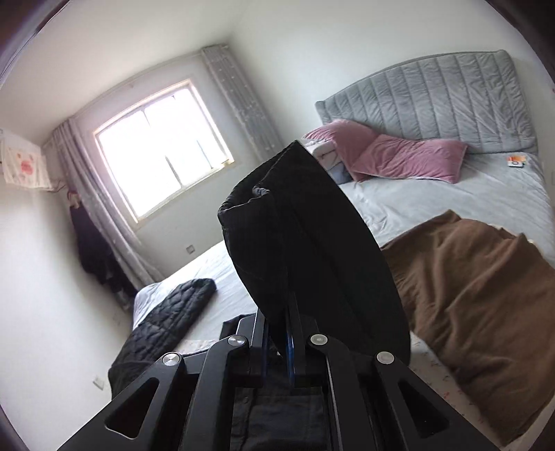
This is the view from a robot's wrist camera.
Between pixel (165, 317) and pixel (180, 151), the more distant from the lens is pixel (180, 151).
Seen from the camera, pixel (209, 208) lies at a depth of 241 centimetres.
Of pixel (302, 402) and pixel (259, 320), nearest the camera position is pixel (259, 320).
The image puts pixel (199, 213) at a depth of 236 centimetres.
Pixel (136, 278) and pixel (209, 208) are 117 centimetres apart.
